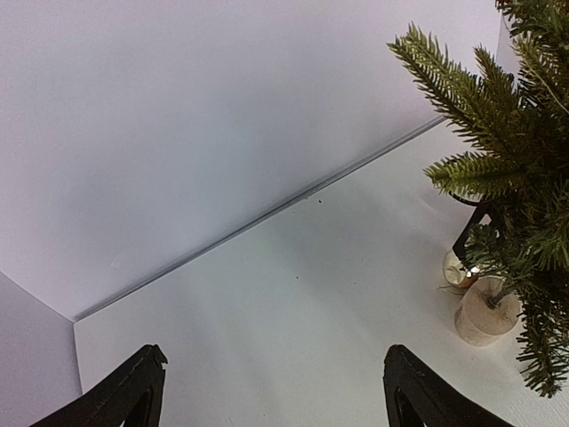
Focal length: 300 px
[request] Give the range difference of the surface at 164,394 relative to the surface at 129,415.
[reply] 26.0 cm
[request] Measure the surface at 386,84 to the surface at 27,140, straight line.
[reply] 53.8 cm
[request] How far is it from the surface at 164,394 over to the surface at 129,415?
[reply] 33.4 cm
